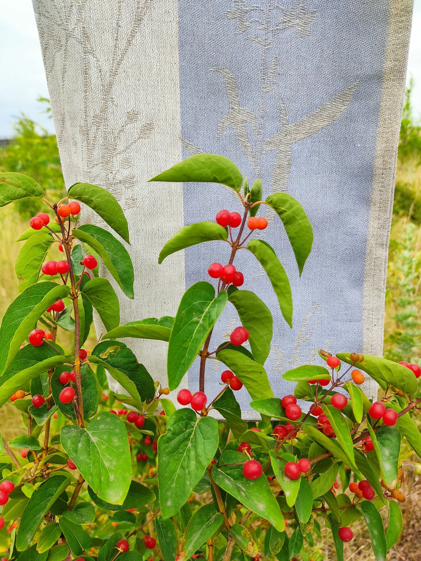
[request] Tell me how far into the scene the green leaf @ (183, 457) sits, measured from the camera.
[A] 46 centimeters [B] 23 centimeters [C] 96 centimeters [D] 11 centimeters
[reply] B
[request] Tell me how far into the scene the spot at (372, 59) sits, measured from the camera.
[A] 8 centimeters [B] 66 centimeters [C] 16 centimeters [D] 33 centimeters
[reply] D
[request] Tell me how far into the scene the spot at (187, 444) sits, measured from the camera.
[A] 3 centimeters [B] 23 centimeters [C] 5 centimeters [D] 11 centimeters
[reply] B
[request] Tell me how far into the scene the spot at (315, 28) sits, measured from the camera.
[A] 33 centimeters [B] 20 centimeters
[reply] A
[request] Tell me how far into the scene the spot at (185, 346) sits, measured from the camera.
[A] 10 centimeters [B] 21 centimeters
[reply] B
